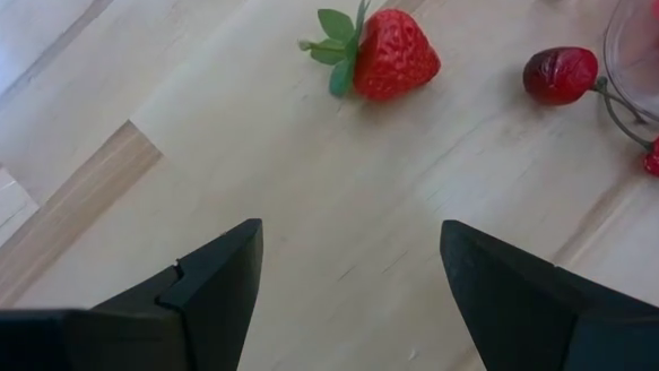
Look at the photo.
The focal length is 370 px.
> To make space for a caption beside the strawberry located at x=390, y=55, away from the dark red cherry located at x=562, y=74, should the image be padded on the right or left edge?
left
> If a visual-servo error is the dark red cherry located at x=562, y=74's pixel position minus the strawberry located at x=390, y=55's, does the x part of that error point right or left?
right
